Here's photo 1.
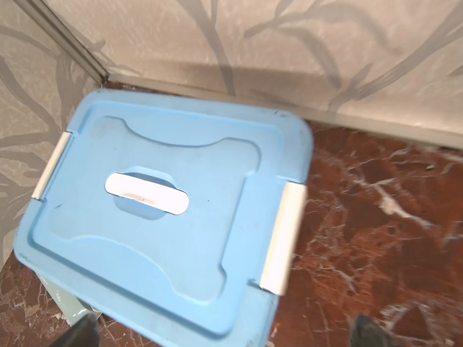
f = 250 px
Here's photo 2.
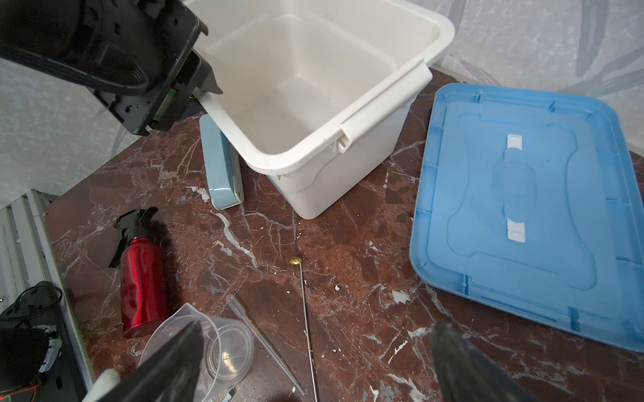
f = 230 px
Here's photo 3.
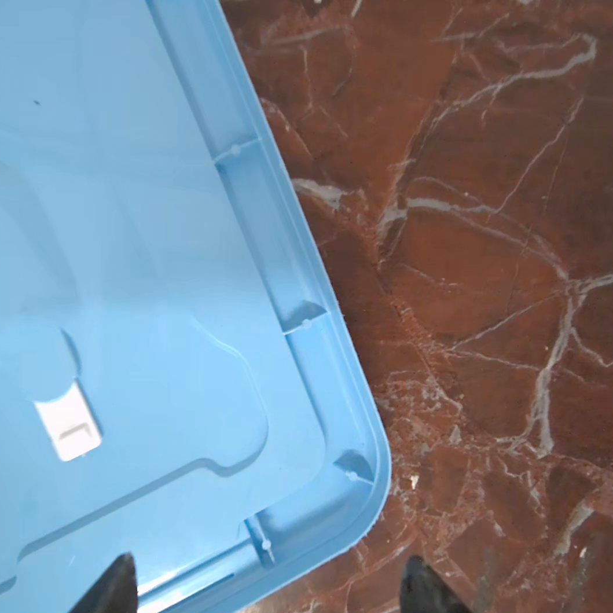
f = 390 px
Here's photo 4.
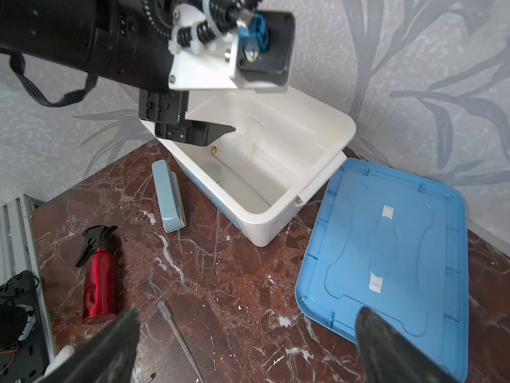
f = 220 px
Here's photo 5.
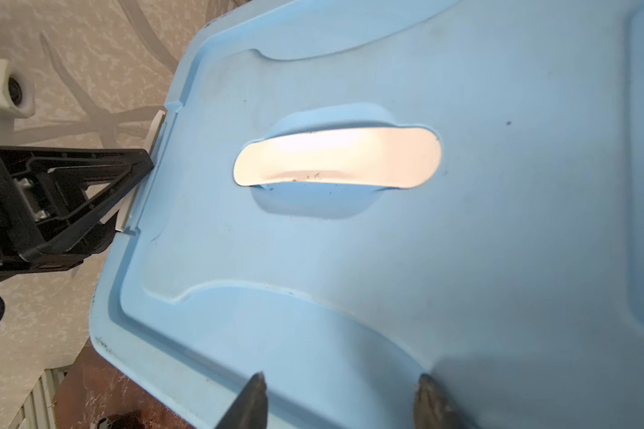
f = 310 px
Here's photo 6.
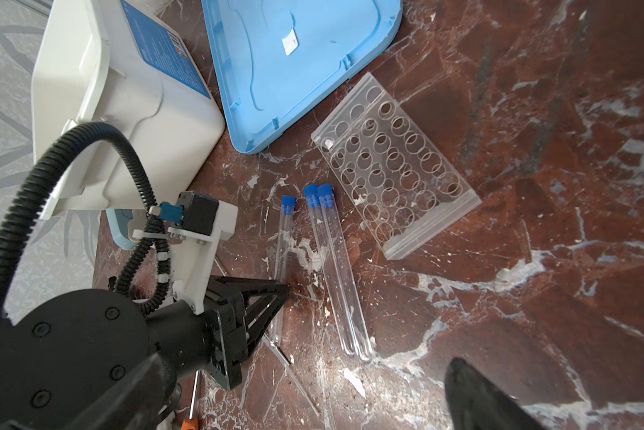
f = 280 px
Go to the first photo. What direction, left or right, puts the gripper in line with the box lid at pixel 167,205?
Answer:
Left.
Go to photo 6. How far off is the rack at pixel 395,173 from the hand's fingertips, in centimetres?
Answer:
19.8 centimetres.
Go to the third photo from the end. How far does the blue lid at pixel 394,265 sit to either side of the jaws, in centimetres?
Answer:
26.9 centimetres right.
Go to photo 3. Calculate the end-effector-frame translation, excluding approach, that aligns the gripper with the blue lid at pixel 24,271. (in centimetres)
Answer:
9.8 centimetres left, 4.2 centimetres up.
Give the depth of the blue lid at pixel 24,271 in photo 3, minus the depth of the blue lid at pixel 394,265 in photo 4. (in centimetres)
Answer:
-21.8 centimetres.
